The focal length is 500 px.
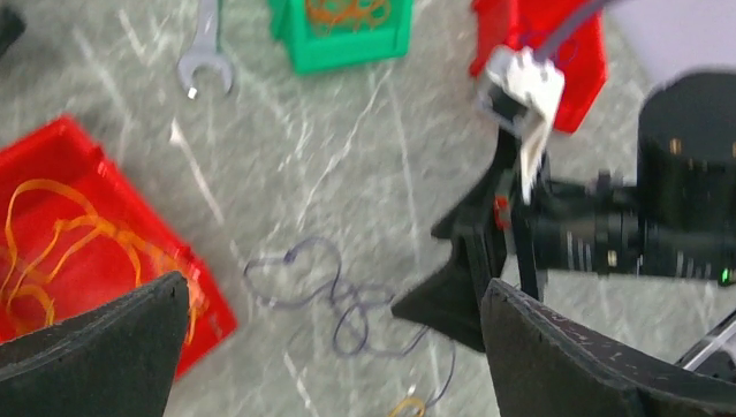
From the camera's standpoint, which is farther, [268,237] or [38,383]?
[268,237]

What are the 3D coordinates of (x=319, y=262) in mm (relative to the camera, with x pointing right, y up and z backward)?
(-42, -47, -432)

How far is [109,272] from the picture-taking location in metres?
0.36

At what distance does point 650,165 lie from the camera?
0.23 metres

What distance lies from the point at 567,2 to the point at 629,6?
0.583 ft

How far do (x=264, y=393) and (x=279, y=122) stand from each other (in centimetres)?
23.6

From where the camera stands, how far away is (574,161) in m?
0.58

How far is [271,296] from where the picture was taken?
408 millimetres

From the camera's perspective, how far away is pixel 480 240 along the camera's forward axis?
0.26m

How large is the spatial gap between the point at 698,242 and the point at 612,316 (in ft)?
1.01

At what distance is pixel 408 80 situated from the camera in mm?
527

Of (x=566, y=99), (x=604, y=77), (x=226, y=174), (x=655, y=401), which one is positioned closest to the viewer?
(x=655, y=401)

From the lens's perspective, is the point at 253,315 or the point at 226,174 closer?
the point at 253,315

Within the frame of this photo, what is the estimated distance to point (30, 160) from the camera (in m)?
0.31

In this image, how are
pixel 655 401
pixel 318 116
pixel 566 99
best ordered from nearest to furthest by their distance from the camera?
pixel 655 401
pixel 318 116
pixel 566 99

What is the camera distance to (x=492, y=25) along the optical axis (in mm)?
544

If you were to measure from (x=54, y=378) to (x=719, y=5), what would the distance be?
0.77 m

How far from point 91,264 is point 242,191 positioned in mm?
129

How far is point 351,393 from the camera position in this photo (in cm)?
40.7

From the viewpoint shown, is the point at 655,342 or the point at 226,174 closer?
the point at 226,174

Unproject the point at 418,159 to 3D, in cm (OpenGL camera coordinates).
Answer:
(5.0, 4.9, -50.2)

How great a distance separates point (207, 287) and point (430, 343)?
0.21 m

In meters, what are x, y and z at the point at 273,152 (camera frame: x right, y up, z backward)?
(-0.085, 0.050, -0.447)
